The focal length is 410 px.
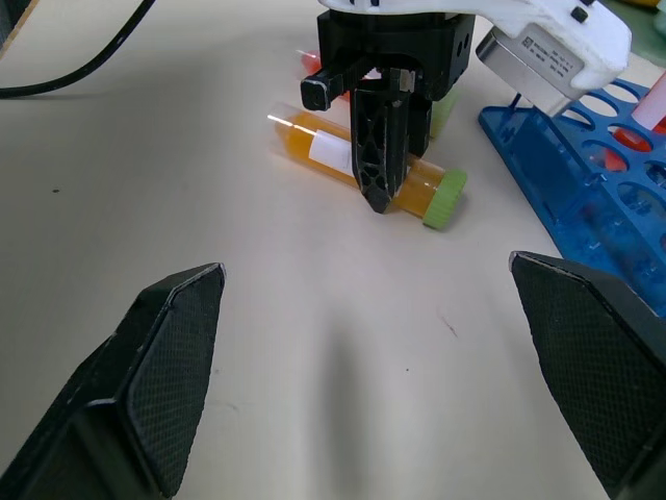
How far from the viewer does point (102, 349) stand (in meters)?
0.064

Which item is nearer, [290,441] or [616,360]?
[616,360]

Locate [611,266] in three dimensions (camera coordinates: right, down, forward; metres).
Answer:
(0.155, 0.009, 0.221)

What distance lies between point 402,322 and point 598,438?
124 millimetres

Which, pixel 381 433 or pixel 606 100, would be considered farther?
pixel 606 100

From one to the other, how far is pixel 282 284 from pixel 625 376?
14.5 centimetres

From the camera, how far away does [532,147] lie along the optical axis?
0.267 meters

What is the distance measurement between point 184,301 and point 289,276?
119 mm

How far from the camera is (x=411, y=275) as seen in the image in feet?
0.688

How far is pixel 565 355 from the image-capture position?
78 mm

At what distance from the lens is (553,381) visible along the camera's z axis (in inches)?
3.23

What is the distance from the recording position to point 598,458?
0.068 meters

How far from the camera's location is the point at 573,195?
237 millimetres

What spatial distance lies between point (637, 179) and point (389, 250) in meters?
0.160

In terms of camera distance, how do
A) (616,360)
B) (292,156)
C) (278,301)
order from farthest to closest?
(292,156) → (278,301) → (616,360)

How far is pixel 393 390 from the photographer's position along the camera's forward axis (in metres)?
0.170

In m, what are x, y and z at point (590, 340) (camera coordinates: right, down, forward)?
(0.046, 0.016, 0.071)

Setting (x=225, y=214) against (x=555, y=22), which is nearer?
(x=555, y=22)

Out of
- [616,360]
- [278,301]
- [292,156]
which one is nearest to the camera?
[616,360]

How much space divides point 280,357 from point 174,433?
0.331 feet

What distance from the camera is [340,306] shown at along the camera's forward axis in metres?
0.190

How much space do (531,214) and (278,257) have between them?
0.169 meters

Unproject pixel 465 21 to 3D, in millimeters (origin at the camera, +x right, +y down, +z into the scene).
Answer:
(56, -92, 163)
